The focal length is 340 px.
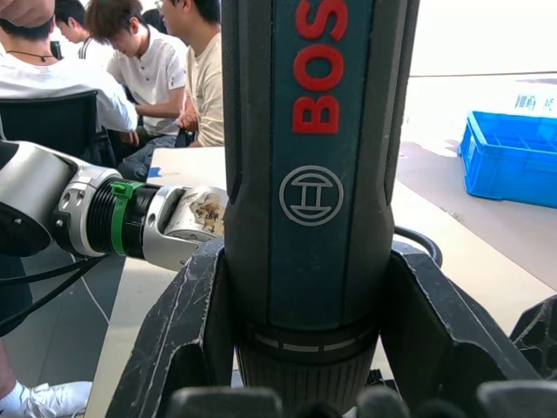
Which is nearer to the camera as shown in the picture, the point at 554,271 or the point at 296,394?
the point at 296,394

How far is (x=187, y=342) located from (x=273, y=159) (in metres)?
0.035

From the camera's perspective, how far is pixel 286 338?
0.073 m

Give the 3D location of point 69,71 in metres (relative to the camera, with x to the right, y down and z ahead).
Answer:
(-0.672, -0.440, 1.065)

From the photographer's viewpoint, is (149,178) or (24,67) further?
(24,67)

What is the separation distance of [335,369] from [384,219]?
3.7 centimetres

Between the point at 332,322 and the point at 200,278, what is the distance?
0.095 ft

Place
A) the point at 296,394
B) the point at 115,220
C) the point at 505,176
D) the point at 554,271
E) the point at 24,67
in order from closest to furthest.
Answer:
the point at 296,394 → the point at 115,220 → the point at 554,271 → the point at 505,176 → the point at 24,67

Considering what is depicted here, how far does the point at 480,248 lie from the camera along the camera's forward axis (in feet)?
1.188

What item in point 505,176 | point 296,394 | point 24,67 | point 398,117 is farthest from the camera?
point 24,67

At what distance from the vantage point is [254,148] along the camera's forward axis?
0.061 meters

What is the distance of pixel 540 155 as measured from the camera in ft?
1.460

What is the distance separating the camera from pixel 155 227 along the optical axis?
22.8 centimetres

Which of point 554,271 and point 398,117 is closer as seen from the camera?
point 398,117

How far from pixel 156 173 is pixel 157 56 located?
1079 mm

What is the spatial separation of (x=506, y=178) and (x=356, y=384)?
50.2cm

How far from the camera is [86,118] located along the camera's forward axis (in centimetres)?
116.0

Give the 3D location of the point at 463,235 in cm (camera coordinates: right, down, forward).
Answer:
(21.2, 3.0, 38.6)

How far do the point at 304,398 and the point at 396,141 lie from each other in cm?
6.4

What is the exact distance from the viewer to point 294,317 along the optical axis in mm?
71

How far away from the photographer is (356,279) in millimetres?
68

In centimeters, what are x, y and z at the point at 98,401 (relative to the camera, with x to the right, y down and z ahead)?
(-10.4, 11.1, 19.3)

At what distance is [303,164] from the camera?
0.060m
